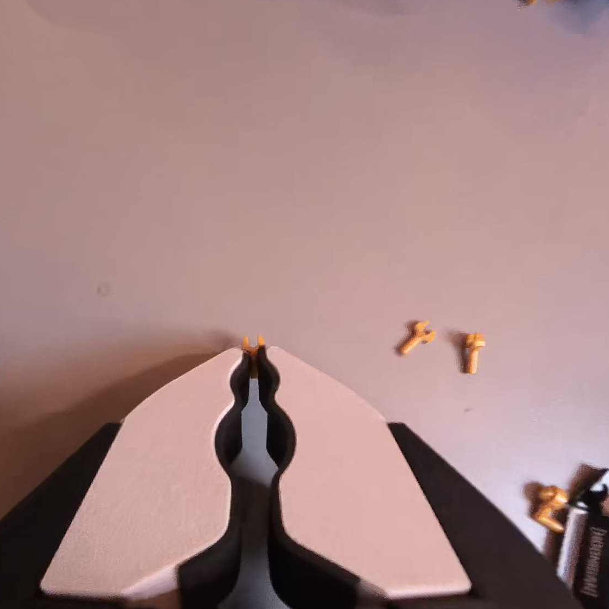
Q: How much distance separates the camera from the spot at (44, 124)? A rough figure will do.
A: About 7 in.
Q: is the spot at (109, 143) further away than 3 in from cam
Yes or no?
A: Yes.
Q: how far the spot at (136, 390) from the spot at (109, 143)
A rough figure will do.
A: About 4 in.
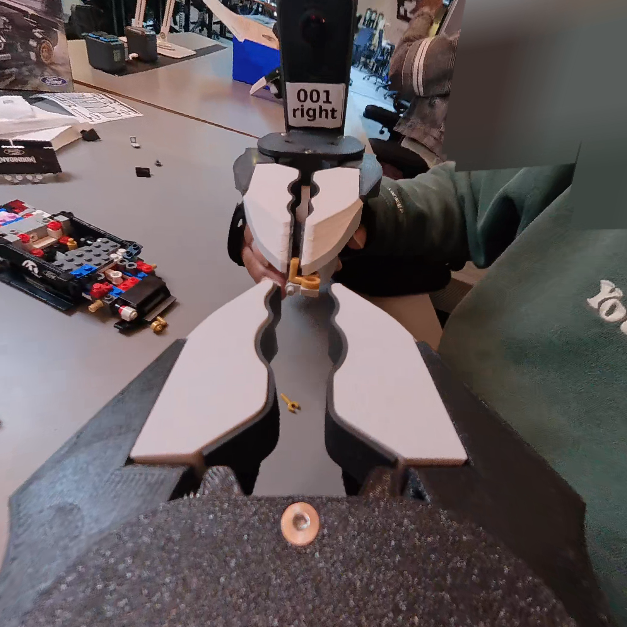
Q: How much distance separates the camera from the spot at (533, 381)? A rough figure will do.
A: About 8 in.
Q: is the spot at (182, 186) further away than 10 in from cam
Yes or no?
A: Yes.
Q: how far the spot at (14, 261) from the spot at (311, 462)
A rough figure will do.
A: About 10 in.
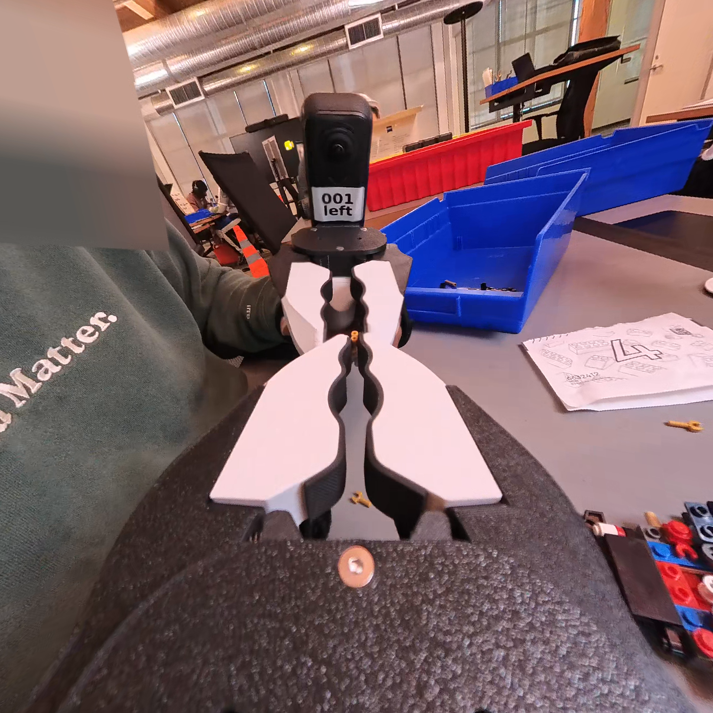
Q: How much distance separates the camera from the spot at (381, 564)? A rough figure will do.
A: About 2 in.
Q: is the spot at (263, 166) further away than 100 in from cam
Yes or no?
A: Yes.
Q: how far the spot at (263, 166) from the spot at (524, 197)
A rough figure will do.
A: About 214 in.
